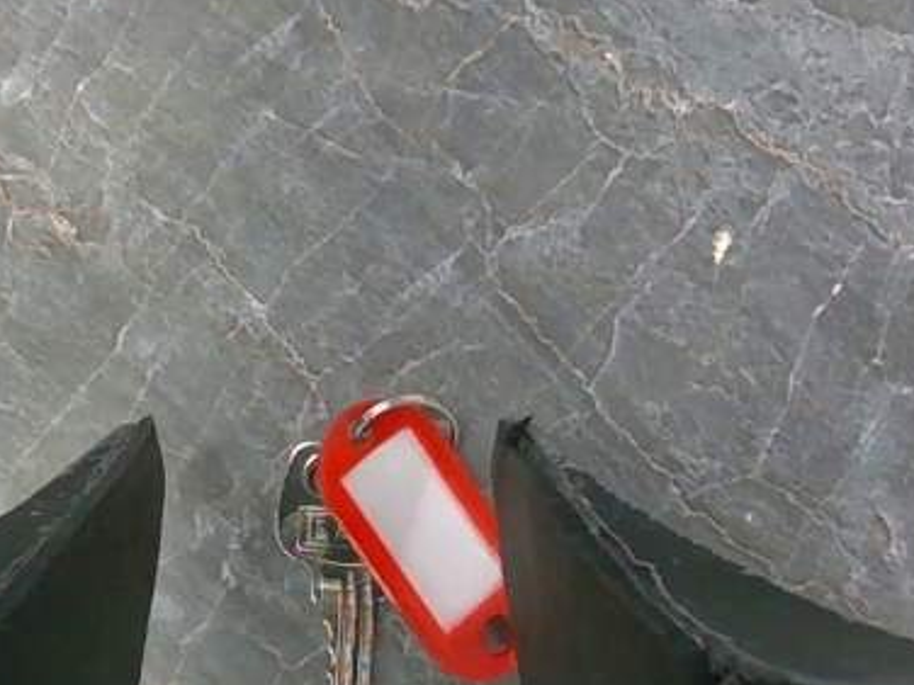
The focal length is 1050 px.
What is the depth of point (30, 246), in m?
0.173
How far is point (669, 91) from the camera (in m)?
0.175
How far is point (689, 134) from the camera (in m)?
0.174
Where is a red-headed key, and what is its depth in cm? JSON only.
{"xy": [409, 506], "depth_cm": 16.3}
